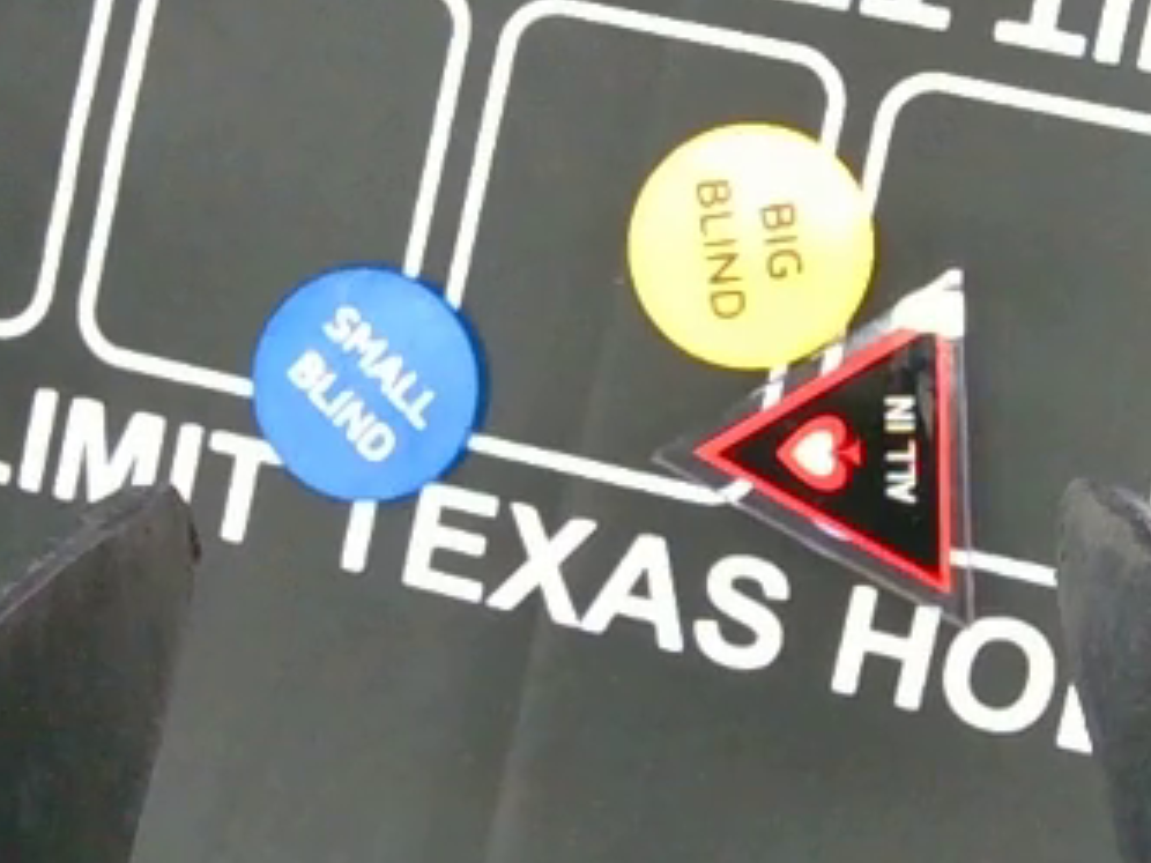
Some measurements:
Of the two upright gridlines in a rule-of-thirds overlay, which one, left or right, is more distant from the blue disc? right
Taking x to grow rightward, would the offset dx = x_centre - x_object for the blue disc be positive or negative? positive
